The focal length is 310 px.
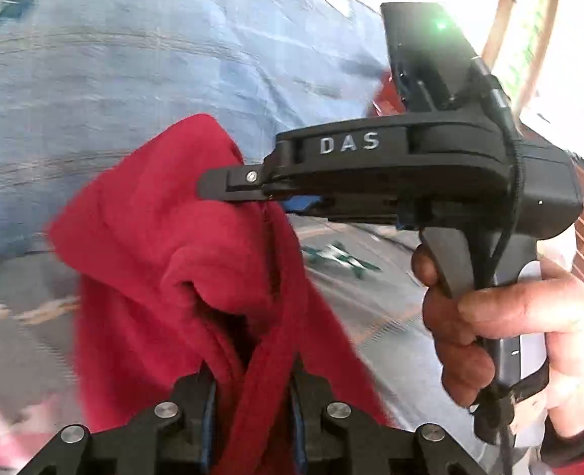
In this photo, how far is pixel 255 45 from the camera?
0.385 m

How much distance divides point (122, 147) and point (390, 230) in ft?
1.399

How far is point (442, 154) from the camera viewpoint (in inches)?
3.10

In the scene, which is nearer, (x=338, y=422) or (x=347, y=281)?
(x=338, y=422)

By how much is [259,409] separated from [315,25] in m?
0.550

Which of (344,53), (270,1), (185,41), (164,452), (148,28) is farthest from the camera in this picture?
(344,53)

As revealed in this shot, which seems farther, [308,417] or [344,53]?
[344,53]

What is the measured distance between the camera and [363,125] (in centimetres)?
8.8

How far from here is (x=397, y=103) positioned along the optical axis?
55.0 cm

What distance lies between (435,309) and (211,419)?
0.317 feet

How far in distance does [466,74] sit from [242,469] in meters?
0.157

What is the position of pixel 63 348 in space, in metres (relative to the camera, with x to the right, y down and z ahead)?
(-0.188, 0.089, 0.197)

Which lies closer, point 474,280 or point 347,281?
point 474,280

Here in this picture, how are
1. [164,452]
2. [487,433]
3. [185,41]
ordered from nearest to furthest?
[164,452]
[487,433]
[185,41]

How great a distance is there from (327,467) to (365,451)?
1.2cm

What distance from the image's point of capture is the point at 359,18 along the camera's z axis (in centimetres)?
49.6

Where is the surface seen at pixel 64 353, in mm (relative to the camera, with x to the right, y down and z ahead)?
(-184, 92, 193)

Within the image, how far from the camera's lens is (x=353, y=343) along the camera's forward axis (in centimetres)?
29.9

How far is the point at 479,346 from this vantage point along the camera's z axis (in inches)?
4.35

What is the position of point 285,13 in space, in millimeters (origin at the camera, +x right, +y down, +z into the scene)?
(3, -353, 402)

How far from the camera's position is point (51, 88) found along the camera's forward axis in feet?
0.769

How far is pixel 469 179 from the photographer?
0.079 metres

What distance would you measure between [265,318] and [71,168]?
0.304 m
